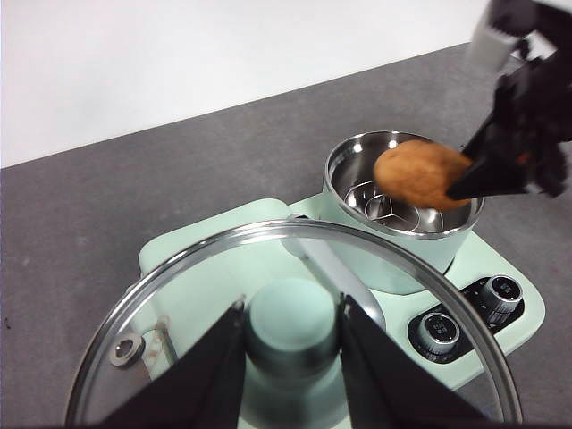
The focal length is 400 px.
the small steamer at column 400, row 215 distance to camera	0.435 m
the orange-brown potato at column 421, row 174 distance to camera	0.372 m
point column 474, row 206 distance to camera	0.391 m
